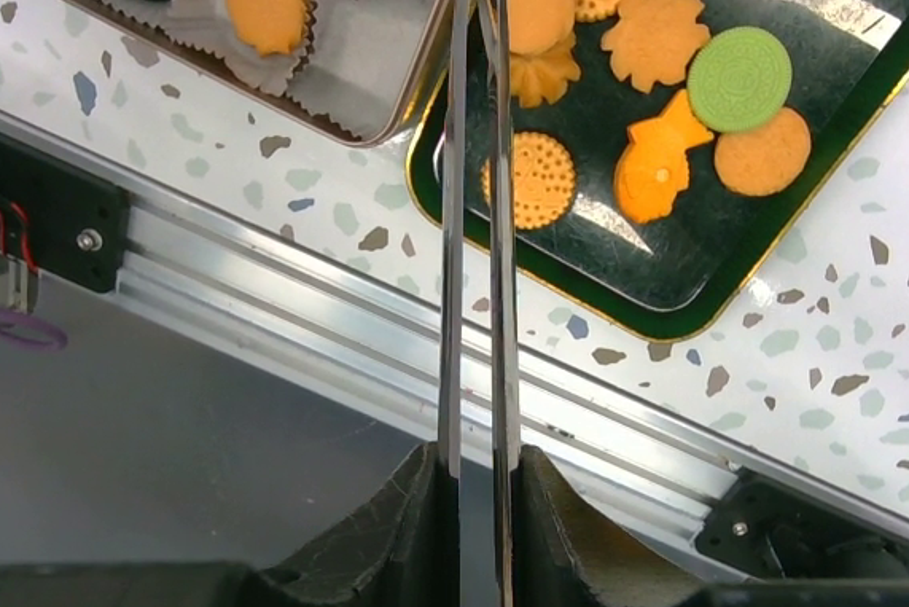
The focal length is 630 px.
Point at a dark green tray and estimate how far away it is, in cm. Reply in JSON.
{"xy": [661, 276], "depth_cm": 34.4}
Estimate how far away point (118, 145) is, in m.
0.353
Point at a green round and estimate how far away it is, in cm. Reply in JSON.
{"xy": [739, 74], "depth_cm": 27.9}
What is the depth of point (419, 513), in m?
0.102
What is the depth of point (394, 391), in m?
0.402
